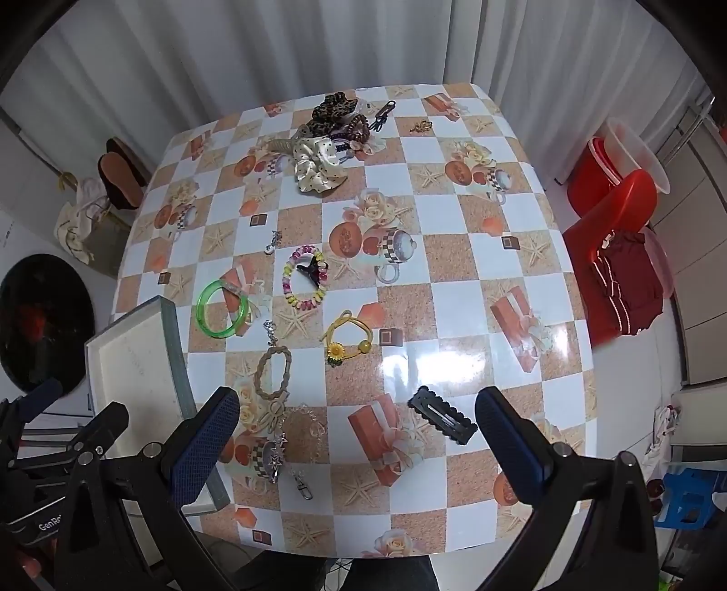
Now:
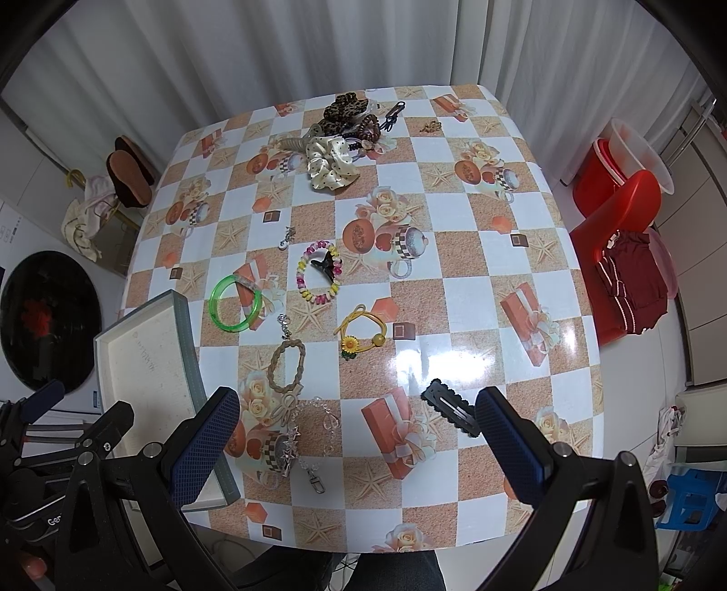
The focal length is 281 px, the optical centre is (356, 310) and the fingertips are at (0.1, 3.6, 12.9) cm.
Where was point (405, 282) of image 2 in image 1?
[392, 286]
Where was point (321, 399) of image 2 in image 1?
[307, 406]
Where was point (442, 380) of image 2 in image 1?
[429, 387]
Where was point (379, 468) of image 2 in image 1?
[366, 474]
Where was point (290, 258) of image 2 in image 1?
[276, 263]
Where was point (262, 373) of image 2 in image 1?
[248, 380]
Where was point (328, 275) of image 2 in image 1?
[314, 280]
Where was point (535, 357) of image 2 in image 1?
[525, 362]
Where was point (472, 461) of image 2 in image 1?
[461, 468]
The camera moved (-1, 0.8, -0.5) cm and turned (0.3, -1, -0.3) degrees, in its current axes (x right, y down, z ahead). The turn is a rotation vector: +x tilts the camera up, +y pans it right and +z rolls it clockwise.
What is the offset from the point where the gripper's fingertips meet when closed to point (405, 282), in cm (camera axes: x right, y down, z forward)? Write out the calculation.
Match in image 1: (392, 286)
Lens distortion: small
Without the rotation = (392, 286) rotated by (-0.3, 1, 0.3) degrees = (397, 288)
Disparity in x = 397 - 405 = -8 px, too small to triangulate
Depth ≈ 32.8 cm
Right of the camera ≈ 5.8 cm
Down from the camera ≈ -3.4 cm
From the fingertips = (right, down, depth) - fingertips = (5.8, -3.4, 32.8) - (0.1, 3.6, 12.9) = (5.7, -7.0, 19.9) cm
Between the fingers? no
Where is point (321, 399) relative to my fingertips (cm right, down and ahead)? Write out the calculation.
Match in image 1: (307, 406)
Lens distortion: small
Without the rotation = (307, 406) rotated by (-0.3, 1, 0.3) degrees = (311, 407)
Disparity in x = 311 - 321 = -10 px
Pixels from centre = 311 - 356 = -45 px
Depth = (focal length * move right - pixels from centre * move ahead) / disparity = (281 * (-1) - (-45) * (-0.5)) / (-10) = (-281 - 22.5) / (-10) = -303.5 / (-10) = 30.4 cm
Right of the camera ≈ -4.0 cm
Down from the camera ≈ 10.1 cm
From the fingertips = (right, down, depth) - fingertips = (-4.0, 10.1, 30.4) - (0.1, 3.6, 12.9) = (-4.1, 6.5, 17.5) cm
Between the fingers? no
